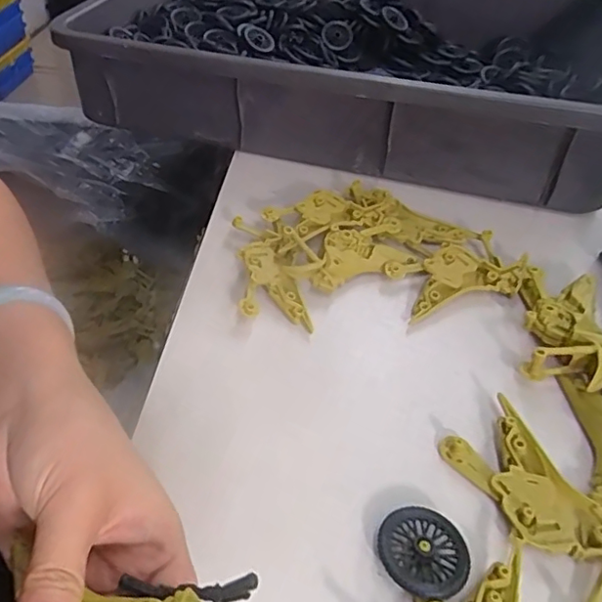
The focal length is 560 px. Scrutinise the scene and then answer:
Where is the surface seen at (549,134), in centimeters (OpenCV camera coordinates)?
(17.5, -12.1, 41.2)

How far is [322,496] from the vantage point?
0.980 ft

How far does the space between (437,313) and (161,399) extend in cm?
18.5

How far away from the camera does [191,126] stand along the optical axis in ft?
1.629

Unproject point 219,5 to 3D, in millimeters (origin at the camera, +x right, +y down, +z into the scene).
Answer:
(-95, -348, 611)

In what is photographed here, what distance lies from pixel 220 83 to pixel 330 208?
0.142 meters

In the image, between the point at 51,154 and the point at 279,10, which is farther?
the point at 51,154

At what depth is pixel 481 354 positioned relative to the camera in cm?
36.9

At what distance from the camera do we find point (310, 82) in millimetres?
422

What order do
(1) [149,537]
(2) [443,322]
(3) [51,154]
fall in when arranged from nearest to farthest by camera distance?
(1) [149,537] < (2) [443,322] < (3) [51,154]

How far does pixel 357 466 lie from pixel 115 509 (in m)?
0.139

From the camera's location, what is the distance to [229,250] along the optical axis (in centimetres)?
41.7

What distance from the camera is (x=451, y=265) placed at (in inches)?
15.90

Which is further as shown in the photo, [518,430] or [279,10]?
[279,10]

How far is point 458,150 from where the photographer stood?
0.443 m

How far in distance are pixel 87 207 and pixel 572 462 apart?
624mm

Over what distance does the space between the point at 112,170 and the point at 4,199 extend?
418 millimetres

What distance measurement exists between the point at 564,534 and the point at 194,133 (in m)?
0.398

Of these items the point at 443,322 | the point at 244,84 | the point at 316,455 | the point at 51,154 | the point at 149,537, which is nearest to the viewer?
the point at 149,537

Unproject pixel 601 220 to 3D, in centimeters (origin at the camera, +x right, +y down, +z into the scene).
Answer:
(23.6, -6.8, 47.7)

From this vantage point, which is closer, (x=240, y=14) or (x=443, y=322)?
(x=443, y=322)

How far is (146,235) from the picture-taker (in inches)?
32.14

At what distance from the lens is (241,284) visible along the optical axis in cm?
39.1
